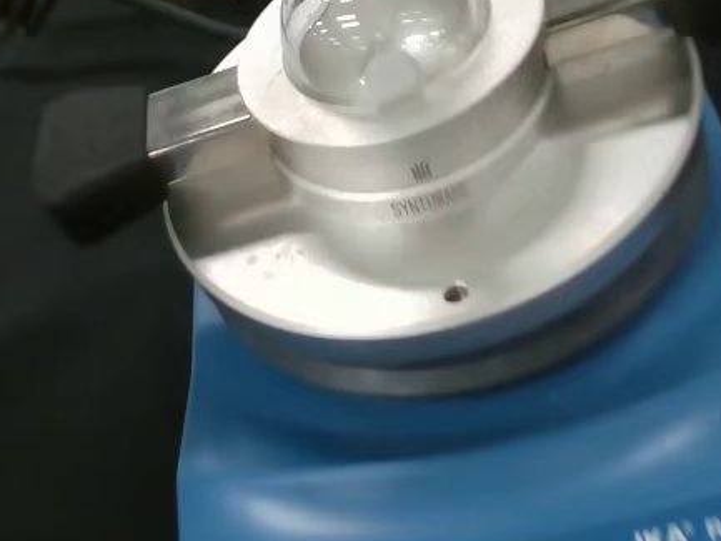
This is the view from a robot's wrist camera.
Let me know whether point [260, 165] is farther from the camera than 100 millimeters.
=> yes
Would you say the block at [447, 195] sits under 160 millimeters away from the camera?
=> no
Is point [12, 112] nearer to the point the photo was taken from than point [310, 119]?
=> no
For this image, determine the depth of point [24, 74].
=> approximately 494 millimeters
In this picture, how far from the camera is point [598, 157]?
=> approximately 249 millimeters
Estimate how far from the lens point [518, 163] is.
=> approximately 246 millimeters
So how far away from us is point [345, 436] in this picture?
=> approximately 265 millimeters
What's the spatial distance between point [24, 74] and the block at [447, 195]?
=> approximately 319 millimeters
